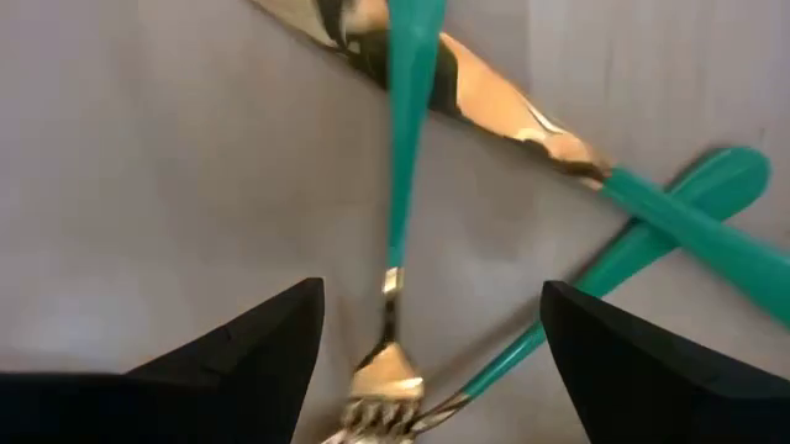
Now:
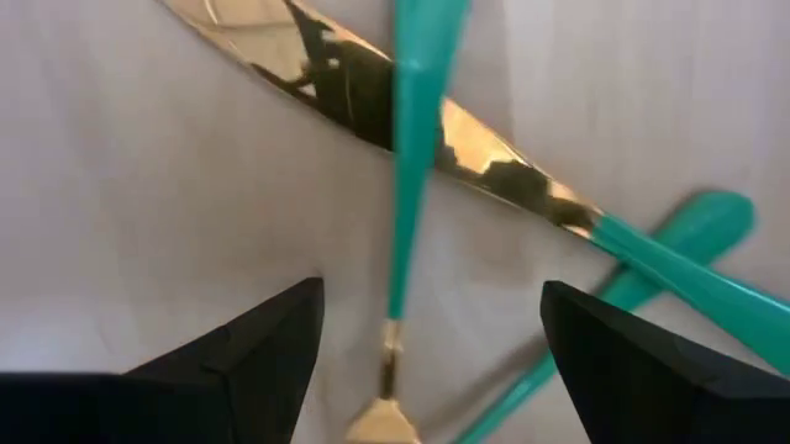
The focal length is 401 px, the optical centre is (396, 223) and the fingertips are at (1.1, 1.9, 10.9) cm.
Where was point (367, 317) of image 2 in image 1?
[369, 262]
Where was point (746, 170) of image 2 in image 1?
[764, 127]
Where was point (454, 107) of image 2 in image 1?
[473, 60]
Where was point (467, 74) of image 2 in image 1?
[485, 22]
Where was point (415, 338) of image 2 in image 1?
[416, 277]
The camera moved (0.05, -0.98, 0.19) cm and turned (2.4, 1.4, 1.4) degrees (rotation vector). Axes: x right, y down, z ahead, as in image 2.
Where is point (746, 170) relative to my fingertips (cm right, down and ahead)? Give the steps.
Match in image 1: (764, 127)
Lens distortion: small
Corrected for the turn = (764, 127) rotated by (-2.4, -1.4, -1.4) degrees = (741, 138)
Parallax in y = 138 - 170 = -32 px
Pixels from centre = 138 - 223 = -85 px
Depth = (focal length · move down - pixels from centre · move ahead) / parallax = (401 · (-0.98) - (-85) · 0.19) / (-32) = (-392.98 - (-16.15)) / (-32) = -376.83 / (-32) = 11.8 cm
Right of the camera = (x - centre x) · depth / focal length = (746 - 396) · 11.8 / 401 = 10.3 cm
Down from the camera = (y - centre y) · depth / focal length = (170 - 223) · 11.8 / 401 = -1.6 cm
Offset = (right, down, depth) - fingertips = (10.3, -1.6, 11.8) - (1.1, 1.9, 10.9) = (9.2, -3.5, 0.9) cm
Between the fingers? no
